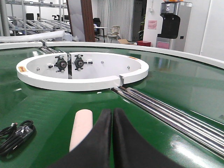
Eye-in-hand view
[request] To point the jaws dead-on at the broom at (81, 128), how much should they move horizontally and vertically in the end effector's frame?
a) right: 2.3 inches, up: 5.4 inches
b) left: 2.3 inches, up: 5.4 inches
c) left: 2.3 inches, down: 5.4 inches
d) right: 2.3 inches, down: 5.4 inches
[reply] c
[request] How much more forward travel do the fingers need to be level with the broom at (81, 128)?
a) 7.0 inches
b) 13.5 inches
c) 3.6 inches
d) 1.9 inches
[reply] a
